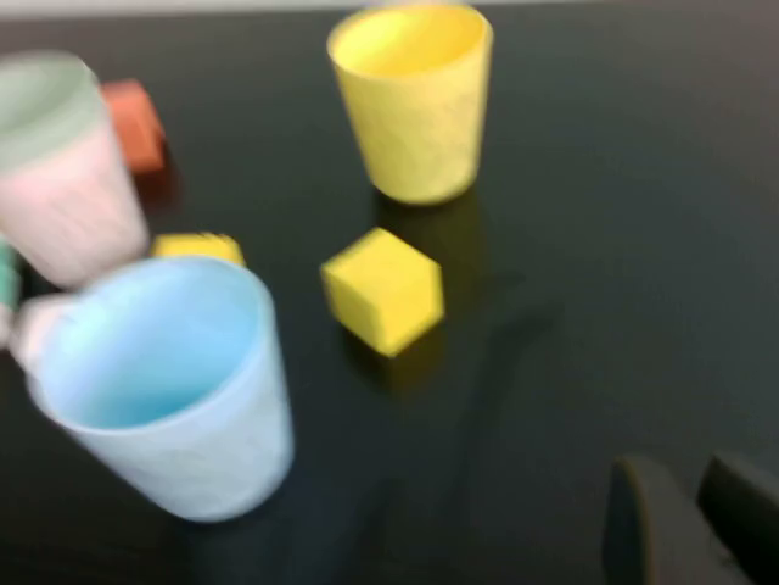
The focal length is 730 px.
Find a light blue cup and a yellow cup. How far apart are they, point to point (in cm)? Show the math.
Light blue cup: pixel (161, 371), depth ≈ 28.1 cm
Yellow cup: pixel (412, 61), depth ≈ 38.6 cm
Difference across the image ≈ 18.2 cm
Depth difference = 38.6 − 28.1 = 10.5 cm
Total distance = √(difference across the image² + depth difference²) = √(18.2² + 10.5²) = 21.0 cm
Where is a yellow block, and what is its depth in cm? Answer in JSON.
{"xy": [172, 244], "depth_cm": 35.0}
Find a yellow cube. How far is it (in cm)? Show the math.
Pixel: (382, 285)
Opposite edges: (342, 323), (426, 256)
Apparent span = √((426 − 342)² + (323 − 256)²) = 107 px
True span ≈ 4.7 cm
Depth = focal length × true span ÷ apparent span = 730 × 4.7 ÷ 107 = 32.1 cm
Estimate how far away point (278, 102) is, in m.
0.446
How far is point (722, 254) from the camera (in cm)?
32.4
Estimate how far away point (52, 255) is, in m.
0.343
